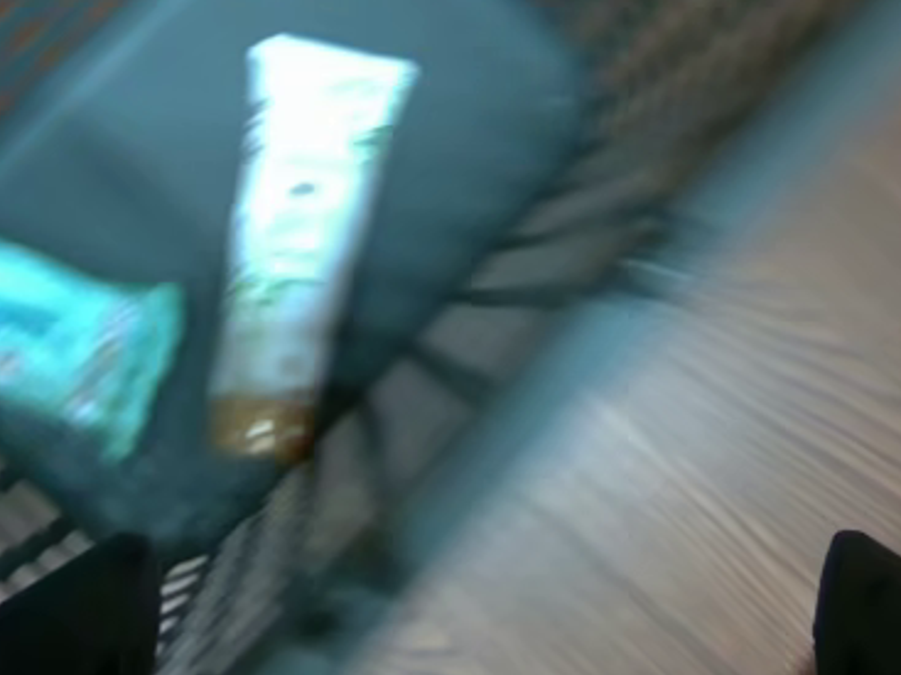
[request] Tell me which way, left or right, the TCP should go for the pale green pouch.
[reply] left
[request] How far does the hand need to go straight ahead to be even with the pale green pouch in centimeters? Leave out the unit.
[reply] 26.2
